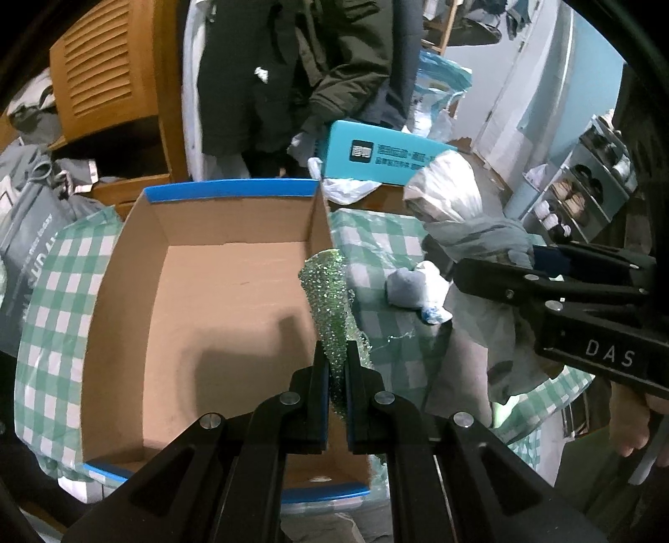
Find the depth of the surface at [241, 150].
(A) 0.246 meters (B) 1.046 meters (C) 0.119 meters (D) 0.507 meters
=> D
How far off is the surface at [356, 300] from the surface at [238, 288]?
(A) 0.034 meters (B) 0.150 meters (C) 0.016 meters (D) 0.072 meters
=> B
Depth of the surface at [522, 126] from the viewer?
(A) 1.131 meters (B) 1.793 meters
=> A
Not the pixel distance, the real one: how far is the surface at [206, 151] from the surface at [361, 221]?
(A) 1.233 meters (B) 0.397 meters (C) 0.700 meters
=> B
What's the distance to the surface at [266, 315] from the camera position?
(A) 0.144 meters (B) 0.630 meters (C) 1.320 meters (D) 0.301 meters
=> D
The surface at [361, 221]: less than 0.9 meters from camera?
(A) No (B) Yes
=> B
